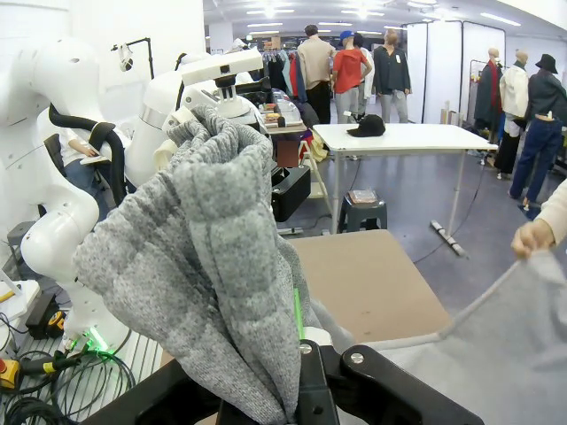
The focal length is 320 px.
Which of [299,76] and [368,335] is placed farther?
[299,76]

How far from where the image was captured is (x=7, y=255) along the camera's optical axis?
2.09m

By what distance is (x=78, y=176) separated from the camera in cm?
229.0

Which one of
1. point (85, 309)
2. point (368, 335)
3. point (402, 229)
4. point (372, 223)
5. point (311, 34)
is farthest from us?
point (311, 34)

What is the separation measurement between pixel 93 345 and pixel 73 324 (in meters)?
0.08

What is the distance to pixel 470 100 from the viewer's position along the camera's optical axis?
13.617 feet

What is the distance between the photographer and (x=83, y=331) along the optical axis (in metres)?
0.68

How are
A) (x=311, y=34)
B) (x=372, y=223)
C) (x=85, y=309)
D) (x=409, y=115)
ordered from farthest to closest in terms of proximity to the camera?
(x=409, y=115) → (x=311, y=34) → (x=372, y=223) → (x=85, y=309)

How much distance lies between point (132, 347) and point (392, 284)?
2.210ft

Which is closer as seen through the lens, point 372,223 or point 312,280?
point 312,280

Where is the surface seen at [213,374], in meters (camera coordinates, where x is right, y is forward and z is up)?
(-0.019, 0.077, -0.041)

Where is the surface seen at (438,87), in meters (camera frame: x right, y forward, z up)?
(2.666, 4.802, 2.344)

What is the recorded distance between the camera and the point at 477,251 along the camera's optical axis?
2194 millimetres

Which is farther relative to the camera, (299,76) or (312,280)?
(299,76)

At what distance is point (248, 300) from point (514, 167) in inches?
177.33

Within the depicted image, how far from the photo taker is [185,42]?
3.34m

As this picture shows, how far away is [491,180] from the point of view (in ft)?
11.14

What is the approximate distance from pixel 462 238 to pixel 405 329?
2.16 meters

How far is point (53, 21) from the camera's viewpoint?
2.27 meters

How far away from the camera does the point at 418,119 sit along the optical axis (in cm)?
551.6

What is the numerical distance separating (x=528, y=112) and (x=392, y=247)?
3276mm

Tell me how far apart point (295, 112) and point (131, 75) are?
4.558 ft

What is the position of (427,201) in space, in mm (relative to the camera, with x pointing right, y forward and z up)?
(1426, 2990, 207)
